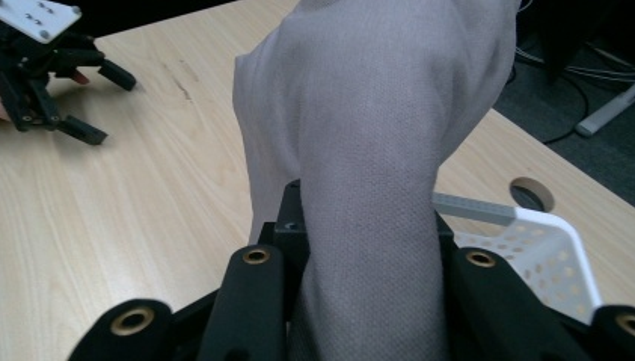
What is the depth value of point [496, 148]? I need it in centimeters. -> Roughly 40.4 centimeters.
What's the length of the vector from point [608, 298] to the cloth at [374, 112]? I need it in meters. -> ~0.367 meters
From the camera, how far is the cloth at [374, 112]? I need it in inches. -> 2.9 inches, roughly.
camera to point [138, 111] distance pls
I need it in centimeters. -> Approximately 40.8 centimeters.
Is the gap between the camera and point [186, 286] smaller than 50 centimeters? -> Yes.
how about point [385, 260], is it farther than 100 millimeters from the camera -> No.
